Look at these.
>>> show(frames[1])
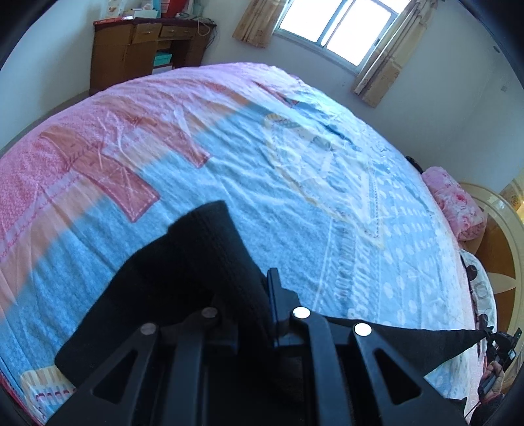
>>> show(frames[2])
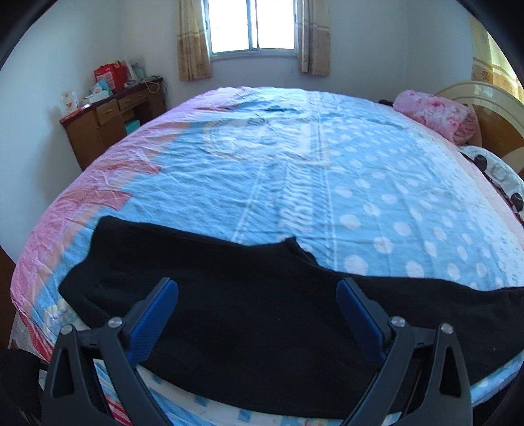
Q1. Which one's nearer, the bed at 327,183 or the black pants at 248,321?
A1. the black pants

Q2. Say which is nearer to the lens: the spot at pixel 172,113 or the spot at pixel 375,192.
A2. the spot at pixel 375,192

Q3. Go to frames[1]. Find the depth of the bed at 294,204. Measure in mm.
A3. 287 millimeters

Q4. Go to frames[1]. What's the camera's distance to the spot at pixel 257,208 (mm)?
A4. 250 millimeters

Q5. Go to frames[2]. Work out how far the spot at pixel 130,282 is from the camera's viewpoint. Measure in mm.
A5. 169 millimeters

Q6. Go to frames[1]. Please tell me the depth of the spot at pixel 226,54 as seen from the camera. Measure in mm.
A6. 1547 millimeters

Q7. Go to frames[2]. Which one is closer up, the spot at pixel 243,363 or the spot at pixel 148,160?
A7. the spot at pixel 243,363

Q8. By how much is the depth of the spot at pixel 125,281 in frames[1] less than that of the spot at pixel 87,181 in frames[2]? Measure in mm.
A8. 213 millimeters

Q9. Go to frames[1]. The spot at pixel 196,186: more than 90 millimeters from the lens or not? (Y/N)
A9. Y

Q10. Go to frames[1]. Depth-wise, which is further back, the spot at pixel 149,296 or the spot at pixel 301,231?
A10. the spot at pixel 301,231

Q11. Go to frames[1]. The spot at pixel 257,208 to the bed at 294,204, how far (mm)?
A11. 66 millimeters

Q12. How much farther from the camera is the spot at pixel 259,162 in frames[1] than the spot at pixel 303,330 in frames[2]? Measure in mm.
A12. 158 millimeters

